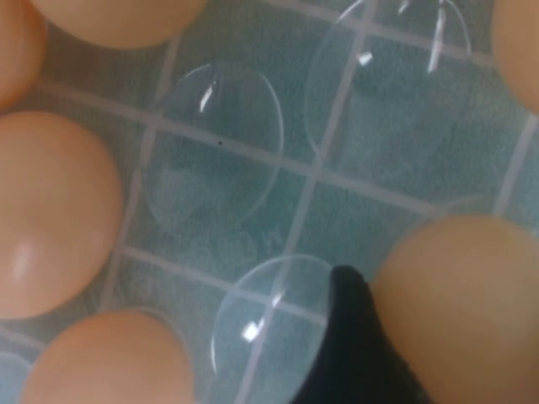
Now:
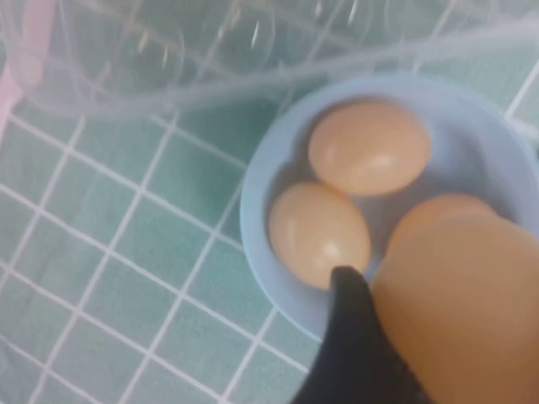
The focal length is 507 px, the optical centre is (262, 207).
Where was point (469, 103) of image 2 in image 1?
out of view
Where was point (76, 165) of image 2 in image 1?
out of view
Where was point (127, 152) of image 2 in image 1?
out of view
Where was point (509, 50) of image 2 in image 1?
out of view
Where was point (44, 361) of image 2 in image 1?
out of view
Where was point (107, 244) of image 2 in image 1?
out of view
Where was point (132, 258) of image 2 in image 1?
out of view
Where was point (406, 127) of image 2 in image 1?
out of view
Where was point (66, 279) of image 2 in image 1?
out of view
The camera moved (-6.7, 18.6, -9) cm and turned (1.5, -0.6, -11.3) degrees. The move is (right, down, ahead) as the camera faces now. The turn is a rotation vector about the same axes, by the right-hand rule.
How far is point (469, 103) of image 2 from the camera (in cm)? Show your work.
Same point in image 1: out of view, so can't triangulate
Depth ≈ 20.3 cm
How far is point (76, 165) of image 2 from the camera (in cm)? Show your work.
Same point in image 1: out of view, so can't triangulate
Depth ≈ 28.9 cm
